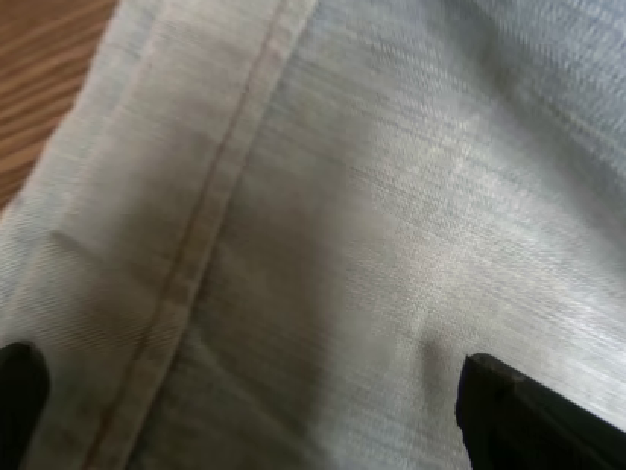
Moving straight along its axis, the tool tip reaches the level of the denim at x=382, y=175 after 4.7 centimeters.
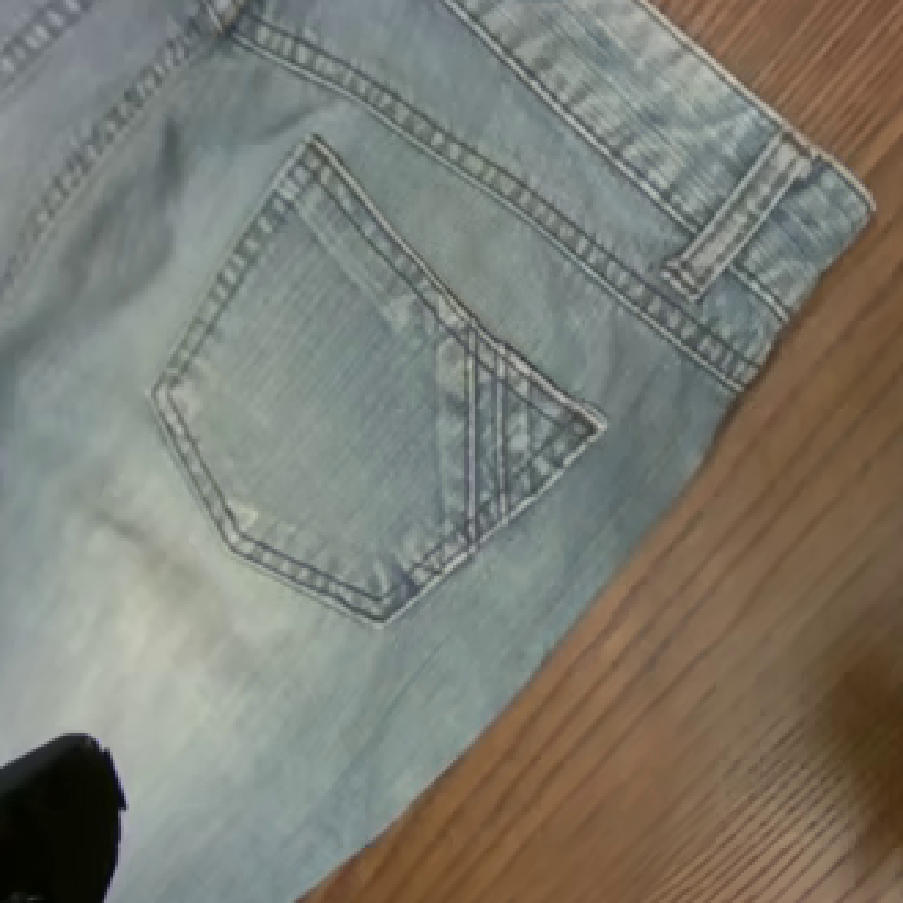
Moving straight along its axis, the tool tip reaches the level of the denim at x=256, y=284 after 22.9 centimeters.
